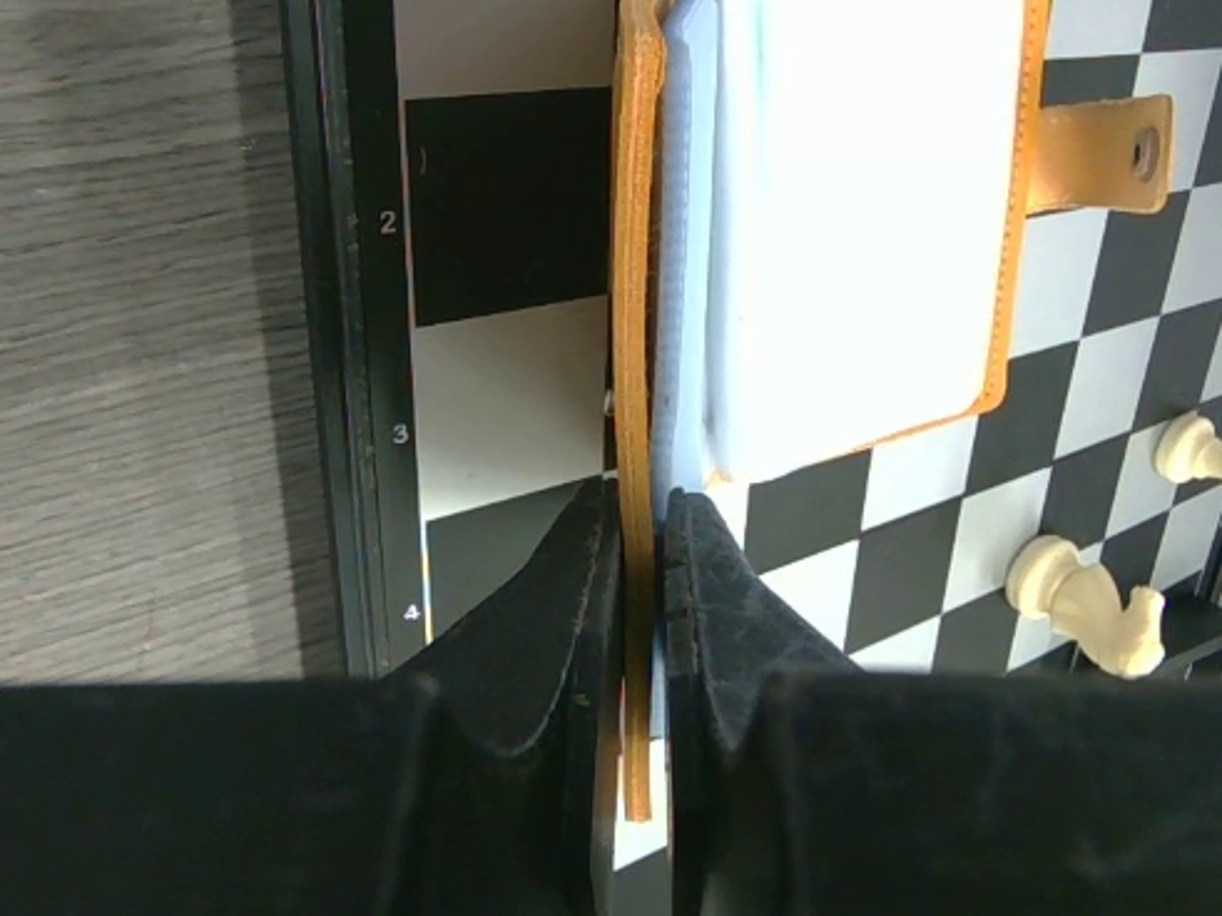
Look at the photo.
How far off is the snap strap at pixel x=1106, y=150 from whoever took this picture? Roughly 206 millimeters.
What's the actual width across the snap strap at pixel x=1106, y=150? About 26 millimeters across.
